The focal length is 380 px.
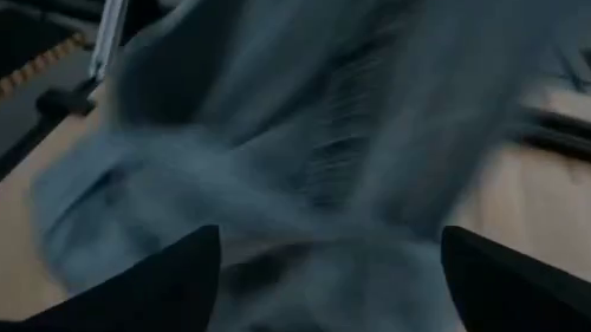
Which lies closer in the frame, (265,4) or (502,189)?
(265,4)

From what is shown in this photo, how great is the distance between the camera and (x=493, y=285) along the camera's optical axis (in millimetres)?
81

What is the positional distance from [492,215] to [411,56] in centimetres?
37.8

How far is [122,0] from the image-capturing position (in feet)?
1.480

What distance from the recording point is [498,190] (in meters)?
0.446

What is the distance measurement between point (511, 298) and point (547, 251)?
39.9 cm

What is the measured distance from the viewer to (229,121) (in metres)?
0.118

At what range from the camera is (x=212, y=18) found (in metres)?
0.108

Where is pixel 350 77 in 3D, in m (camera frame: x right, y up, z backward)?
(0.015, 0.025, -0.107)

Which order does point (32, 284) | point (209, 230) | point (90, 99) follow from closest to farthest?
1. point (209, 230)
2. point (32, 284)
3. point (90, 99)

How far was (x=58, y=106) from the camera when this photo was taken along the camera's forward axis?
0.428m

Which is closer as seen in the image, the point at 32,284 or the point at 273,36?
the point at 273,36

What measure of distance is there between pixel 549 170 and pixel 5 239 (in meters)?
0.594

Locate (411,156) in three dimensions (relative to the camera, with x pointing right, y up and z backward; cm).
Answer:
(3.4, 0.3, -11.2)

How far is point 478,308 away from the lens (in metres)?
0.087

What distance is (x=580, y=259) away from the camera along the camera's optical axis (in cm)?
39.8

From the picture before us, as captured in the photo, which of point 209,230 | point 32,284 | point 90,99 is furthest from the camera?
point 90,99

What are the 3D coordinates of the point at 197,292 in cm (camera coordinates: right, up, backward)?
(-2.2, -2.9, -8.6)

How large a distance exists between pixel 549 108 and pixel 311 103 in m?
0.573

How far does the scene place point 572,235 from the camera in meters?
0.419

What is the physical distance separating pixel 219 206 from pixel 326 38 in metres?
0.057

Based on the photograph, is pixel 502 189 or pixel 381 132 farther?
pixel 502 189

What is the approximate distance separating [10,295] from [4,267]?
0.088ft
